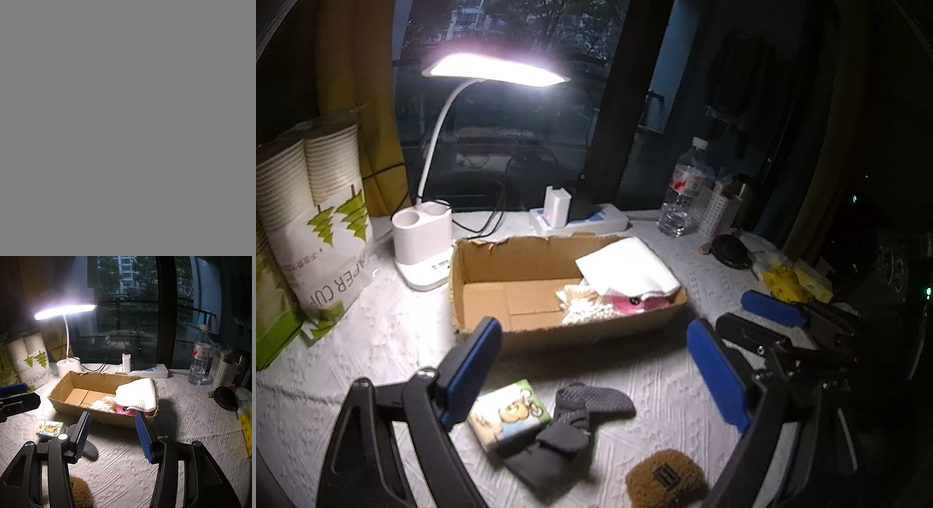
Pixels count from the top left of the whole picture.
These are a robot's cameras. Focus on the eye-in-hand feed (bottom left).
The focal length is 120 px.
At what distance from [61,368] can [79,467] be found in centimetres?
34.0

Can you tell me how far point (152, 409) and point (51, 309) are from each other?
0.303 metres

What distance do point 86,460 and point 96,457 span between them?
0.069ft

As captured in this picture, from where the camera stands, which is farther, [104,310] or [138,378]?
[104,310]

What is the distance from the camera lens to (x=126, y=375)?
0.326 meters

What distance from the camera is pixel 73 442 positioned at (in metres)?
0.070

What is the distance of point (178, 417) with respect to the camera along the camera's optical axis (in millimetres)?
290

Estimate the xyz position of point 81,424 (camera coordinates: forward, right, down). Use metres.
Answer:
(0.093, -0.038, 0.037)

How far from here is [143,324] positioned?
0.514 meters

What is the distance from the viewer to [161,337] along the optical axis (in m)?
0.496

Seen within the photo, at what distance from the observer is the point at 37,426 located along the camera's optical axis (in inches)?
9.48

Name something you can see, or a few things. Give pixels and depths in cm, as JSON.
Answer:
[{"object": "cloth", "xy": [182, 421], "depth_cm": 27.8}]

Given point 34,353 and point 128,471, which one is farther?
point 34,353

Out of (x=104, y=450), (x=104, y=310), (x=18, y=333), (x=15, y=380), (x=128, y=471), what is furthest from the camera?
(x=104, y=310)

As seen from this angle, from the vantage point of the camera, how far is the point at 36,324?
1.172ft

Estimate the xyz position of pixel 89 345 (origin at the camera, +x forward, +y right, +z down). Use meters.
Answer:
(0.569, -0.181, -0.185)

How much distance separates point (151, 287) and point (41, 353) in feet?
1.752

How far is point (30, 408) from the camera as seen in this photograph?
0.092m
